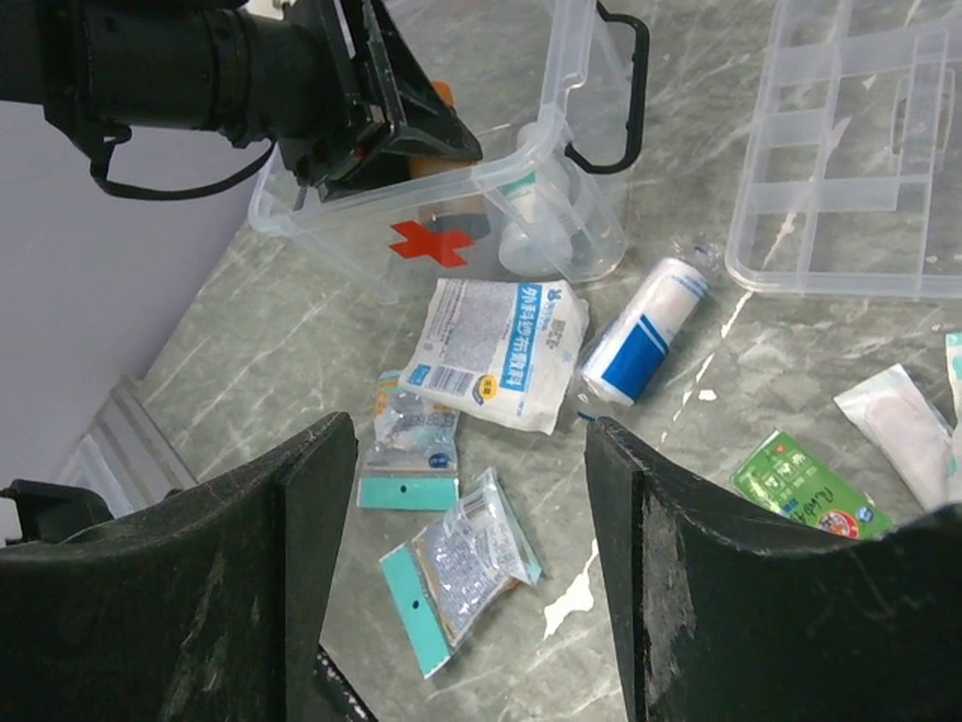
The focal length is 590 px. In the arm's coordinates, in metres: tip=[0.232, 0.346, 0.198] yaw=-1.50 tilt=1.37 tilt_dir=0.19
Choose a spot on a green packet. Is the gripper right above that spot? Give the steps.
Green packet: pixel (779, 477)
Spot straight below the gripper: (680, 531)
Offset right in the picture ≈ 0.051 m
Offset up in the picture ≈ 0.016 m
Picture right, in the arm's axes = (cos(yaw), sin(yaw)) = (cos(-1.50), sin(-1.50)) = (0.071, -0.997)
Picture up, in the arm's axes = (-sin(yaw), cos(yaw)) = (0.997, 0.071)
Move = offset right · picture right + offset up · picture up = 0.051 · (0.071, -0.997) + 0.016 · (0.997, 0.071) = (0.020, -0.050) m
Target = tip + move = (0.232, 0.346) + (0.020, -0.050) = (0.252, 0.296) m
Distance to move = √(0.020² + (-0.050)²) = 0.054 m
Lined up (within 0.02 m)? 0.054 ≥ 0.02, so no
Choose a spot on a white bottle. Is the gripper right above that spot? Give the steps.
White bottle: pixel (538, 196)
Spot straight below the gripper: (680, 531)
Offset right in the picture ≈ -0.027 m
Offset up in the picture ≈ 0.158 m
Picture right, in the arm's axes = (cos(yaw), sin(yaw)) = (cos(-1.50), sin(-1.50)) = (0.071, -0.997)
Picture up, in the arm's axes = (-sin(yaw), cos(yaw)) = (0.997, 0.071)
Move = offset right · picture right + offset up · picture up = -0.027 · (0.071, -0.997) + 0.158 · (0.997, 0.071) = (0.156, 0.038) m
Target = tip + move = (0.232, 0.346) + (0.156, 0.038) = (0.388, 0.384) m
Distance to move = √(0.156² + 0.038²) = 0.161 m
Lined up (within 0.02 m)? 0.161 ≥ 0.02, so no
